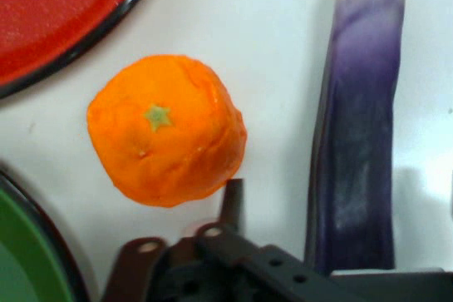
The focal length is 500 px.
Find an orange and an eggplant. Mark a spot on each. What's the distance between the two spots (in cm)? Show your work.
Orange: at (165, 131), depth ≈ 18.9 cm
Eggplant: at (356, 143), depth ≈ 21.4 cm
Gap in the image plane ≈ 7.7 cm
Depth gap = 21.4 - 18.9 = 2.5 cm
Total distance = √(gap in the image plane² + depth gap²) = √(7.7² + 2.5²) = 8.1 cm
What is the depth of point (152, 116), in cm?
19.0
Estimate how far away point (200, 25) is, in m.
0.243
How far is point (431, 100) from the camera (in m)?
0.233
